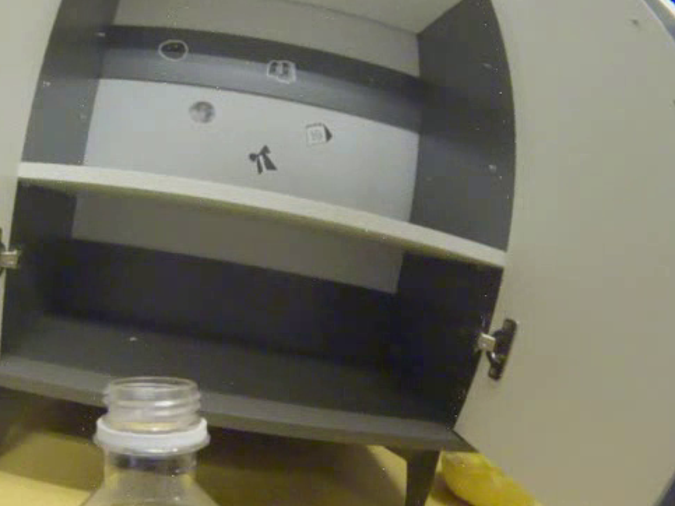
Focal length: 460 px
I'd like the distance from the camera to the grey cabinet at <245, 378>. ~18.9 in
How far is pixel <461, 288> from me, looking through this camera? ~21.2 in
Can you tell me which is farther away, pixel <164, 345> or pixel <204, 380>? pixel <164, 345>
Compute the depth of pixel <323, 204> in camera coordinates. ~15.8 in
